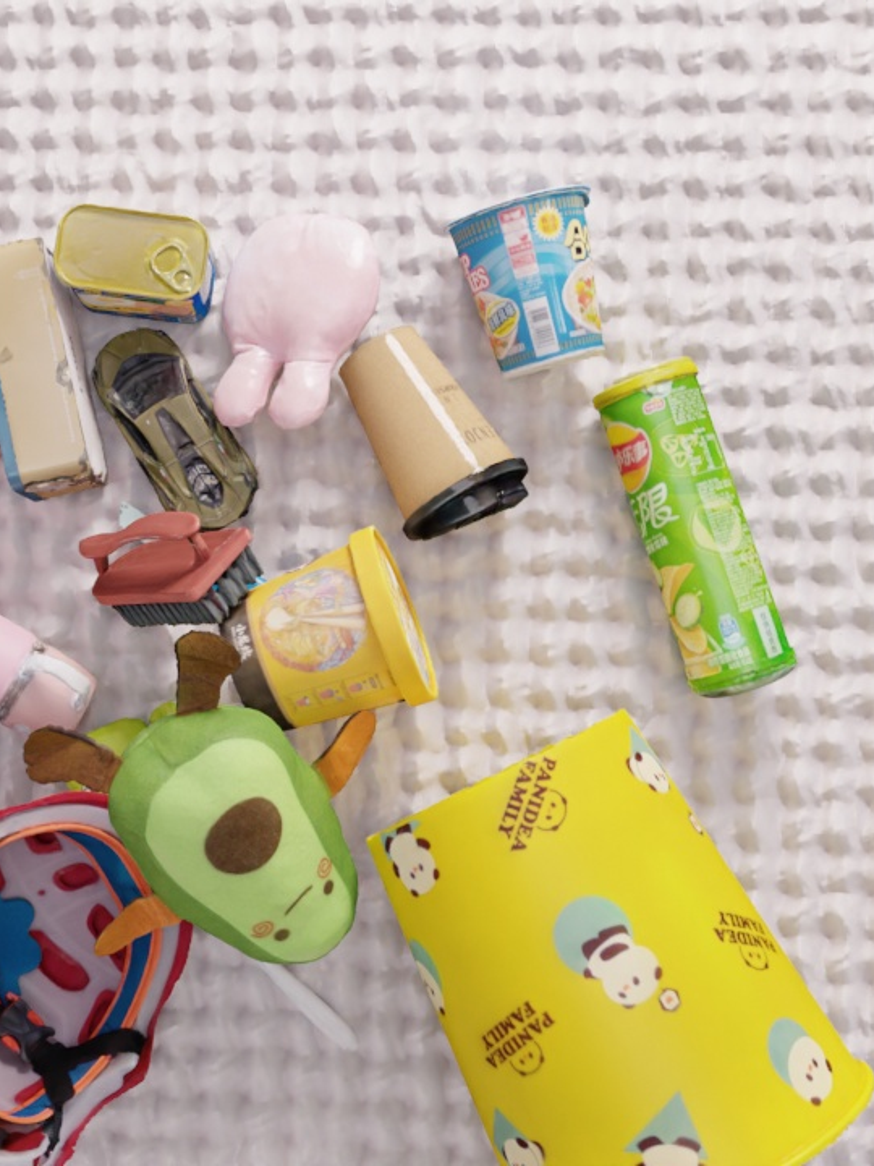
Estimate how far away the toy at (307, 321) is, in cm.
100.3
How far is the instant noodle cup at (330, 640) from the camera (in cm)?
96.0
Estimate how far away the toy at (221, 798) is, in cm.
92.0
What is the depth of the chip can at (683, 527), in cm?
98.7
